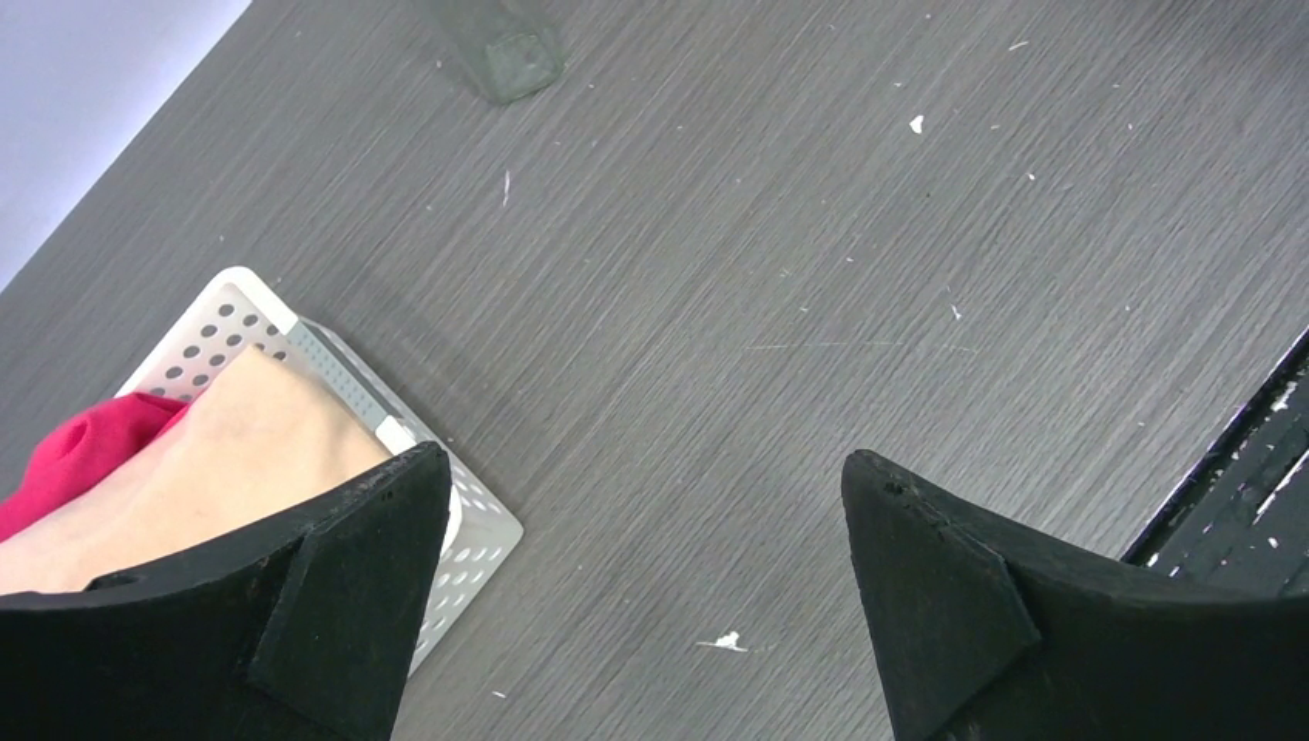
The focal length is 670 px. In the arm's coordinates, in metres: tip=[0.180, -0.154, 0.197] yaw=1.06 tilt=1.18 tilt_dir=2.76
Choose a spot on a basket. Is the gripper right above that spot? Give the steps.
Basket: at (238, 317)
Where the gripper would land: (762, 519)
Gap right in the picture ≈ -0.277 m
Gap up in the picture ≈ 0.111 m
Picture right, in the arm's axes = (cos(yaw), sin(yaw)) = (cos(1.06), sin(1.06)) = (0.489, 0.872)
Picture up, in the arm's axes = (-sin(yaw), cos(yaw)) = (-0.872, 0.489)
Move = gap right · picture right + gap up · picture up = -0.277 · (0.489, 0.872) + 0.111 · (-0.872, 0.489) = (-0.232, -0.187) m
Goal = tip + move = (0.180, -0.154) + (-0.232, -0.187) = (-0.052, -0.341) m
Distance to move = √((-0.232)² + (-0.187)²) = 0.298 m
Lined up (within 0.02 m)? 0.298 ≥ 0.02, so no
